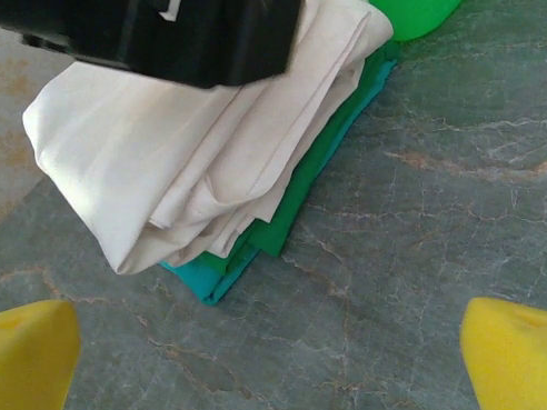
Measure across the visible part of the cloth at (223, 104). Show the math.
Actual span ≈ 22.1 cm
Endpoints: (76, 212), (366, 2)
Span in pixels = √((366 - 76)² + (212 - 2)²) = 358 px
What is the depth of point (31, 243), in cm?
45.6
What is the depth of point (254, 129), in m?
0.253
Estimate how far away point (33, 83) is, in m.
0.530
